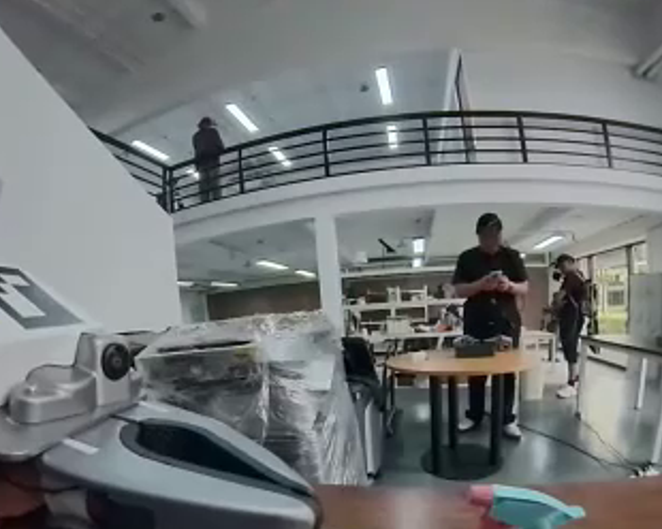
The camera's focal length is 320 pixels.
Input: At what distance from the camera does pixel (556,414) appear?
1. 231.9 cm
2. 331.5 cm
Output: 1
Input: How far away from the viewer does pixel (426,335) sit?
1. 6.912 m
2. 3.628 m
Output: 2
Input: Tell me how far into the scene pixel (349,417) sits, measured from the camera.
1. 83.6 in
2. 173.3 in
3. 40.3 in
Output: 3
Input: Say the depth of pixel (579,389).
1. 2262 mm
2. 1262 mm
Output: 1
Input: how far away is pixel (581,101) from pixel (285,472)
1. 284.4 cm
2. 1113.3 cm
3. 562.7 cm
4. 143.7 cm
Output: 3
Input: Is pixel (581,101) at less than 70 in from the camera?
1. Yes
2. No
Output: 2
